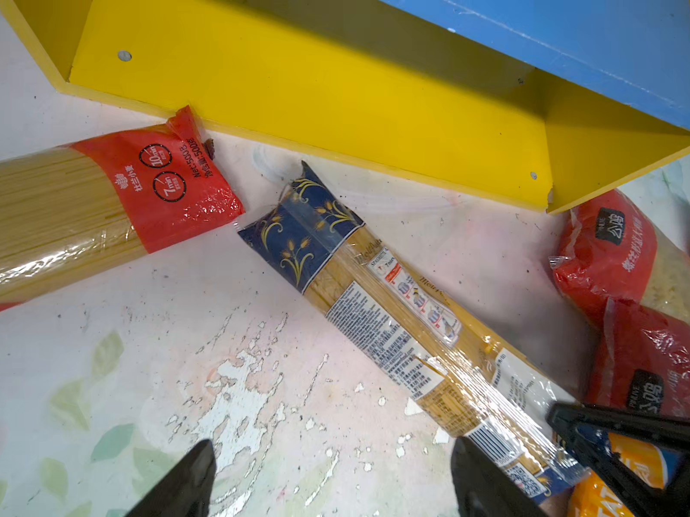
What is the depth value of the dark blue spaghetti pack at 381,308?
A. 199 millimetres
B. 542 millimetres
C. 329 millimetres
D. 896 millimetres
A. 199 millimetres

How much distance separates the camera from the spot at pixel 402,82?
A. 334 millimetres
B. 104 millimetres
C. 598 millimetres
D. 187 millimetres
A. 334 millimetres

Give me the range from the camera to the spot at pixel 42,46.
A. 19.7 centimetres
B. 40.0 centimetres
A. 19.7 centimetres

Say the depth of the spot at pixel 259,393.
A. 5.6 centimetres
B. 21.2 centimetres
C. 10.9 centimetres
B. 21.2 centimetres

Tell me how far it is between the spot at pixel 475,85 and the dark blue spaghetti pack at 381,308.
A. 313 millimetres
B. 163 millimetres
A. 313 millimetres

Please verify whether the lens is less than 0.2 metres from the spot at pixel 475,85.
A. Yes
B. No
B. No

